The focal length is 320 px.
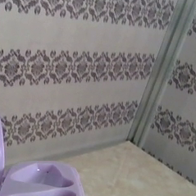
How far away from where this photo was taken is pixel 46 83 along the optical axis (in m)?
0.64

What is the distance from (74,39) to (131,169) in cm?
33.1

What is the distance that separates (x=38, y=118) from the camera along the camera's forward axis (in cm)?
66.2

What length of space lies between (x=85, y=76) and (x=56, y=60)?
102 mm

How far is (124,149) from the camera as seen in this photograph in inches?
33.53

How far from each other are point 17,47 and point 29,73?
62 millimetres

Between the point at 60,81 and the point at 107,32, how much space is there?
0.491 feet

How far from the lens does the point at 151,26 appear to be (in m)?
0.81

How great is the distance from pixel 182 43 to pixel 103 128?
0.29m

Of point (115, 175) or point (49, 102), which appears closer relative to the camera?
point (49, 102)

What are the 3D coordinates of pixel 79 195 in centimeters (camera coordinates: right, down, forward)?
(-0.4, 2.2, 7.3)

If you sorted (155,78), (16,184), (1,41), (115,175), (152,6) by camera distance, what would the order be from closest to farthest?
(16,184) < (1,41) < (115,175) < (152,6) < (155,78)

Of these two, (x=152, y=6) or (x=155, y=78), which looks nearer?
(x=152, y=6)

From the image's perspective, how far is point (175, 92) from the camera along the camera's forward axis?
0.89 metres

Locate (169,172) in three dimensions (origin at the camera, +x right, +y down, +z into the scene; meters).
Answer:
(0.167, 0.178, 0.813)

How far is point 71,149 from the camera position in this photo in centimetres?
78.5

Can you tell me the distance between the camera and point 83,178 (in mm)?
675

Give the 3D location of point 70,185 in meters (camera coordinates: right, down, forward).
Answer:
(-0.007, 0.022, 0.081)

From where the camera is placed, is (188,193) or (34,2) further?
(188,193)

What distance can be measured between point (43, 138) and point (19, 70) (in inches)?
7.46

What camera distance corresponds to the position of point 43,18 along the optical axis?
56.3 cm

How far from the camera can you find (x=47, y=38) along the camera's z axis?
59.0cm

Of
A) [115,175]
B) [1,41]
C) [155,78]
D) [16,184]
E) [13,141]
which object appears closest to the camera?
[16,184]
